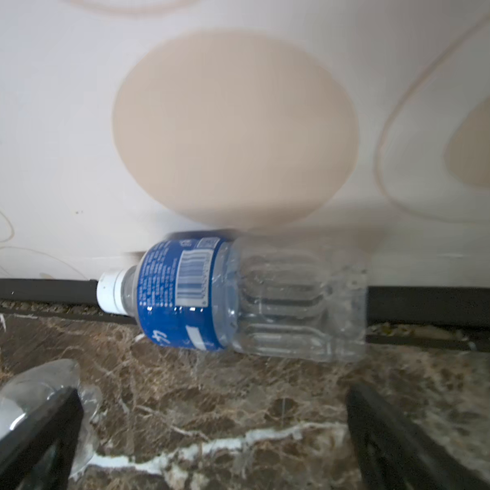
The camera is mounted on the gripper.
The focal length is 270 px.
The left/right gap between the gripper fingers and the bottle @ 292,295 measures 1.5 inches to the right.
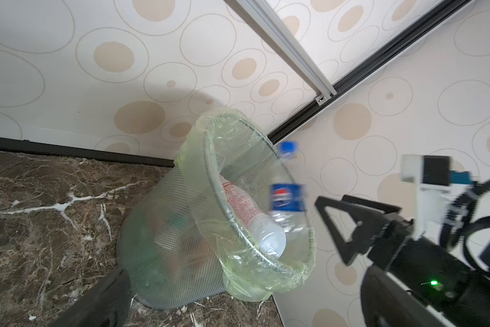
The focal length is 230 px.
The left/right gap between the gripper fingers and the white bottle @ 268,234 measures 1.3 inches to the right.
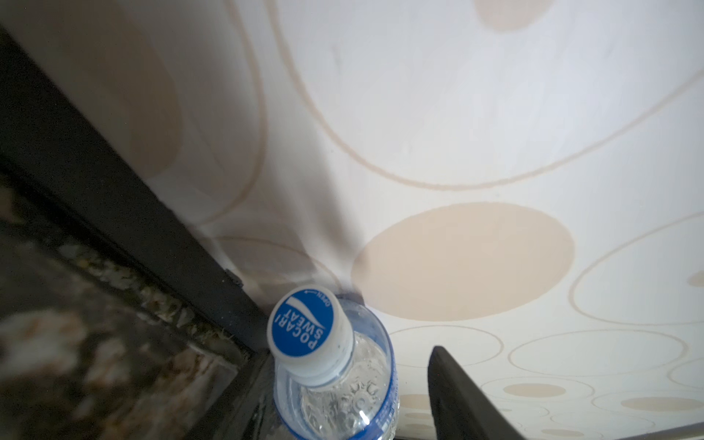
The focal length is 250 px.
The left/right gap between the gripper fingers and the bottle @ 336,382 measures 0.2 inches to the left.
